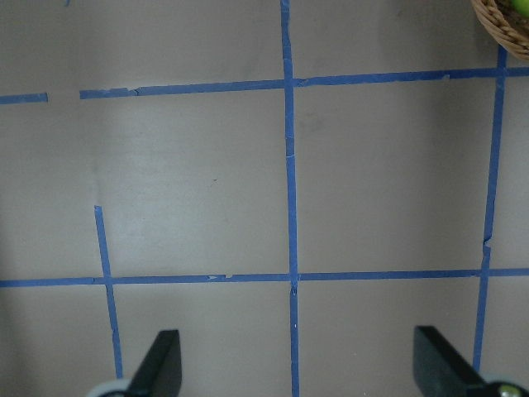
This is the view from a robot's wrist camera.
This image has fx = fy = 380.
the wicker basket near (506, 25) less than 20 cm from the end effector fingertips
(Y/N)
N.

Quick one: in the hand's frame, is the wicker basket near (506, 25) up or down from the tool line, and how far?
Up: 19.5 cm.

